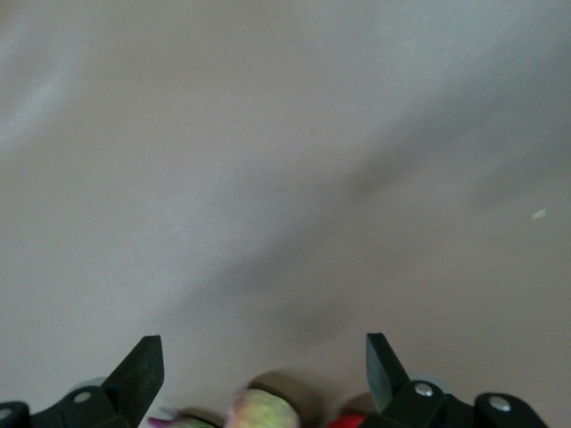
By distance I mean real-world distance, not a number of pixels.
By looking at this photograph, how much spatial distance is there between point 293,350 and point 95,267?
207 millimetres

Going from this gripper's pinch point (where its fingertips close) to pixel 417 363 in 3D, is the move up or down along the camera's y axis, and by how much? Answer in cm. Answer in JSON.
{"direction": "down", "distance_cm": 6.5}

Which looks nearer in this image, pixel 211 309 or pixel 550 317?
pixel 550 317

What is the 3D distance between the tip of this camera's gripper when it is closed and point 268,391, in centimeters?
20.0

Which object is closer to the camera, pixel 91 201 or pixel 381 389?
pixel 381 389

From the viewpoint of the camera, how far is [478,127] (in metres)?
0.23

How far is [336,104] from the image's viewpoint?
25.1cm

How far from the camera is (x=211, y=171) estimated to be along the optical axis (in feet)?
0.93

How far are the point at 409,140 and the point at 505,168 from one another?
68mm

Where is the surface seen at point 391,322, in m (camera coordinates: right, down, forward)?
(0.086, 0.089, 0.285)

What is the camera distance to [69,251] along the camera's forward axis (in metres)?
0.34

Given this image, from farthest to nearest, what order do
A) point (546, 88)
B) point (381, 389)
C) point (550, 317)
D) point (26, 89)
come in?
point (26, 89) > point (550, 317) > point (546, 88) > point (381, 389)

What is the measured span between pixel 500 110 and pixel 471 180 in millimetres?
50

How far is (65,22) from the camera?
0.28 m

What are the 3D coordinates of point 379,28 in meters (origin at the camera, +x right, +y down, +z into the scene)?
(0.062, -0.127, 0.232)

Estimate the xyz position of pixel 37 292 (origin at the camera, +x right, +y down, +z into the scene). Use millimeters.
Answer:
(-263, 82, 361)

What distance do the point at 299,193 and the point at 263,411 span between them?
0.20m

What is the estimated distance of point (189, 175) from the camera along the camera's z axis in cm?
29.0

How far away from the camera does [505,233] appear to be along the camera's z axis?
0.25 metres

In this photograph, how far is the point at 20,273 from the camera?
1.175 ft

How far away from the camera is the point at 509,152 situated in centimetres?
23.5

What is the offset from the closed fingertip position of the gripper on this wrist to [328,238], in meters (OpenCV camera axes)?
(0.044, -0.041, 0.115)

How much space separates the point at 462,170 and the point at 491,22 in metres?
0.10

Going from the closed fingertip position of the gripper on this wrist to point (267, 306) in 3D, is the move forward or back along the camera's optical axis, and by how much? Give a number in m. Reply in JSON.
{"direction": "forward", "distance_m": 0.143}

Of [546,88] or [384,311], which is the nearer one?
[546,88]

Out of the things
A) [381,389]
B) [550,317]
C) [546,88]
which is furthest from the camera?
[550,317]

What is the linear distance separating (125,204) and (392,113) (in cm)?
23.9
